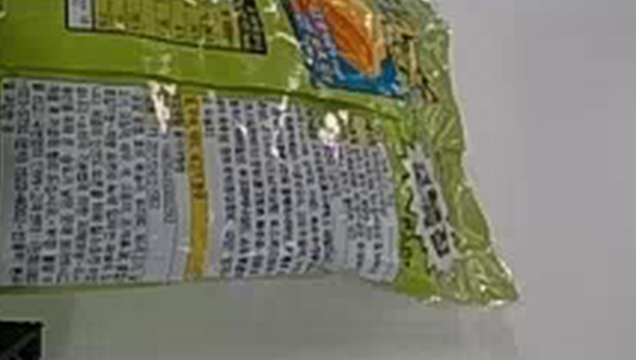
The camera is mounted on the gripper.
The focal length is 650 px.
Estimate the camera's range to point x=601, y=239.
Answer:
Around 0.331 metres
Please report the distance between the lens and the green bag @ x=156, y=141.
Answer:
Around 0.178 metres
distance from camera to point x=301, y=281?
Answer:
Around 0.242 metres
